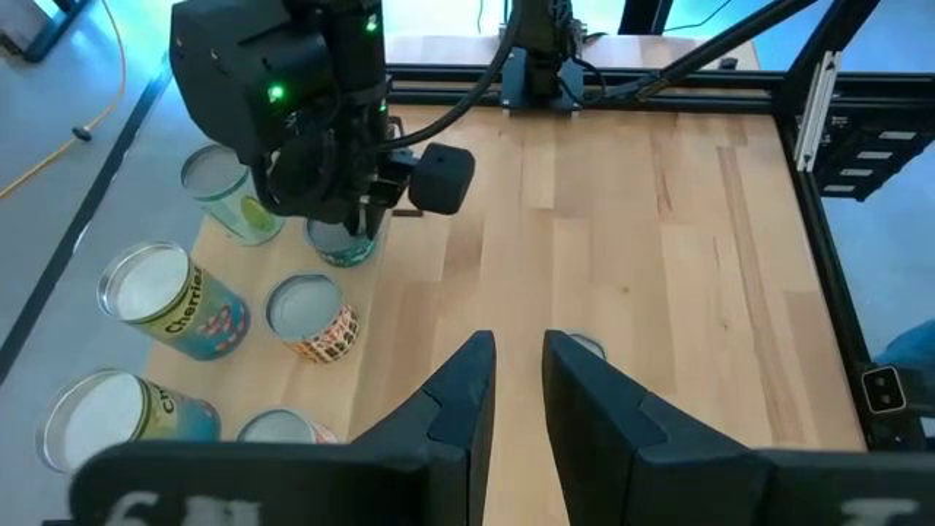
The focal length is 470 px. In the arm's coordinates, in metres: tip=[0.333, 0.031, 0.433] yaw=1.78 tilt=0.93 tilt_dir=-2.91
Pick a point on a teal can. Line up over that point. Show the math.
Teal can: pixel (344, 244)
Spot straight below the gripper: below the picture
Offset right in the picture ≈ -0.138 m
Offset up in the picture ≈ 0.215 m
Picture right, in the arm's axes = (cos(yaw), sin(yaw)) = (cos(1.78), sin(1.78)) = (-0.208, 0.978)
Picture up, in the arm's axes = (-sin(yaw), cos(yaw)) = (-0.978, -0.208)
Move = offset right × picture right + offset up × picture up = -0.138 × (-0.208, 0.978) + 0.215 × (-0.978, -0.208) = (-0.182, -0.180) m
Goal = tip + move = (0.333, 0.031) + (-0.182, -0.180) = (0.151, -0.149) m
Length of the move = √((-0.182)² + (-0.180)²) = 0.256 m
Lined up to begin with (within 0.02 m)? 0.256 ≥ 0.02, so no
